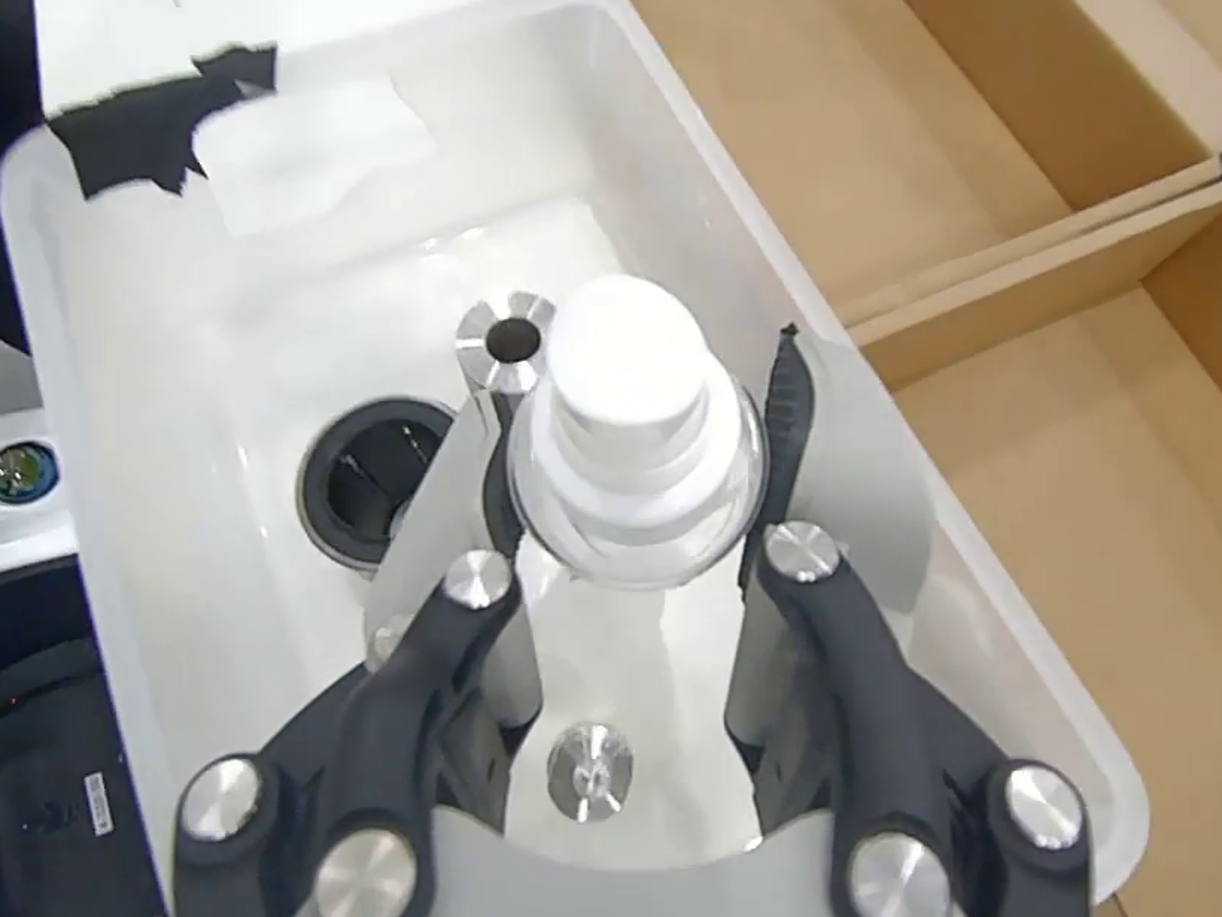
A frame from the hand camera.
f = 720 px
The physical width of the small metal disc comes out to 2.8 centimeters.
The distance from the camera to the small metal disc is 23.6 centimeters.
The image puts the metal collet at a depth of 23.7 centimeters.
